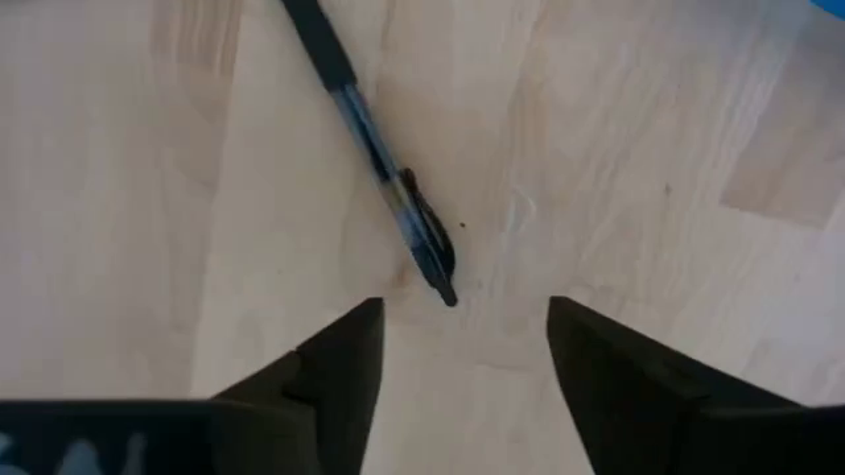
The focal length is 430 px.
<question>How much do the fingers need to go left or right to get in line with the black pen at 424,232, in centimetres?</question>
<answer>1.1cm left.</answer>
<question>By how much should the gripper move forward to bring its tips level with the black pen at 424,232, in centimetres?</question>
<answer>4.9cm.</answer>
